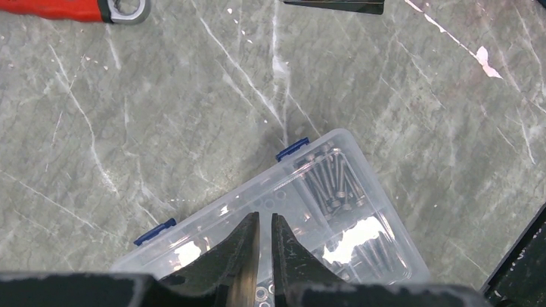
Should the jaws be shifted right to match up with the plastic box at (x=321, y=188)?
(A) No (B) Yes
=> B
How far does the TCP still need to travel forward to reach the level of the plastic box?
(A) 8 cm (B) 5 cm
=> A
